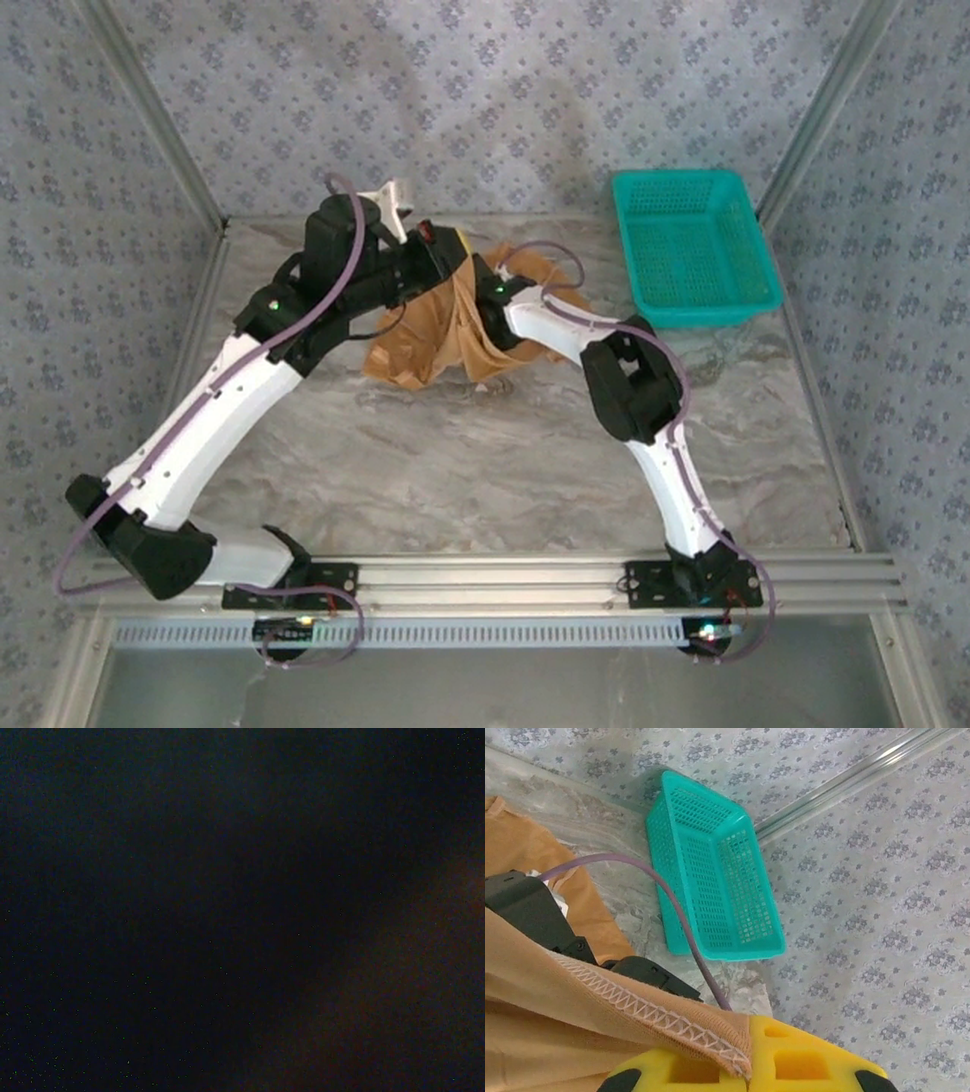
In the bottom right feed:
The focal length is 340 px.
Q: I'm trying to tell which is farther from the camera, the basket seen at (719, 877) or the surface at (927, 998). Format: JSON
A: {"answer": "basket seen at (719, 877)"}
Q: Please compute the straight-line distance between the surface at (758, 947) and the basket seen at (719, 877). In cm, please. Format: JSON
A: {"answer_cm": 19.1}
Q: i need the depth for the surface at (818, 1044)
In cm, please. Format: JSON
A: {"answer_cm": 7.2}
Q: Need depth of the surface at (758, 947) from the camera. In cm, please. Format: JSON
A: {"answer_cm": 71.9}
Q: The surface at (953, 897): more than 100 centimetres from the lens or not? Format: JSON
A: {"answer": false}
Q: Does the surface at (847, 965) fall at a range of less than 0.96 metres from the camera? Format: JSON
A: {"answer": true}
